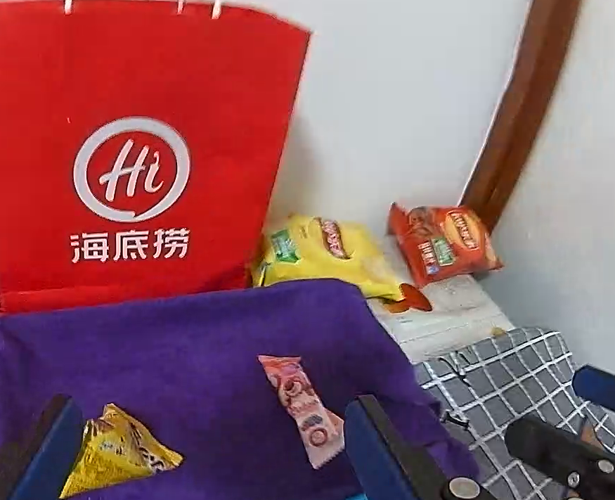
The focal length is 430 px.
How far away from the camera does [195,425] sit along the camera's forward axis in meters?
0.30

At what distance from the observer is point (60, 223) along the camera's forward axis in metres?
0.28

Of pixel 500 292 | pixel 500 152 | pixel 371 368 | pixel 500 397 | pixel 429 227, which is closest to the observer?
pixel 371 368

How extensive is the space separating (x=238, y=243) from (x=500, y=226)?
53.3cm

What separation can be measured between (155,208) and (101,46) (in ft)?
0.43

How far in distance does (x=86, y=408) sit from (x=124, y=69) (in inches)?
9.62

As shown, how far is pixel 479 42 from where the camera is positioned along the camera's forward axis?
53.9 centimetres

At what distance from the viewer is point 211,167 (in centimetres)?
31.2

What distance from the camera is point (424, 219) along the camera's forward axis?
1.991 ft

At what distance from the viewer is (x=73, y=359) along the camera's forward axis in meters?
0.30

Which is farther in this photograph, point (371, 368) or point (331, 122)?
point (331, 122)

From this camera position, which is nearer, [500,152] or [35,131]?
[35,131]

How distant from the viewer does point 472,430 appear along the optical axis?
0.38m

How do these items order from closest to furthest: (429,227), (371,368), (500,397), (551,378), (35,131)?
(35,131) → (371,368) → (500,397) → (551,378) → (429,227)

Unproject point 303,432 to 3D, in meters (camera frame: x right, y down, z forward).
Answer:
(0.001, 0.133, 0.298)

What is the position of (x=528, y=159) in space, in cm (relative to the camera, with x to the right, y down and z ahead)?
(37.7, -15.5, 65.1)

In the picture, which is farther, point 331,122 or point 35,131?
point 331,122

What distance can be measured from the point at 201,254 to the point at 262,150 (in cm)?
10.2

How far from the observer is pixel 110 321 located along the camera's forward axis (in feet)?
1.07

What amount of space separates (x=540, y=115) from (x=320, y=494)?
636 millimetres

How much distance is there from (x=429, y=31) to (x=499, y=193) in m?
0.32

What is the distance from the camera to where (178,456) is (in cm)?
26.9

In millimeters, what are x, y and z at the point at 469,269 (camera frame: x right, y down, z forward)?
(246, 25, 622)
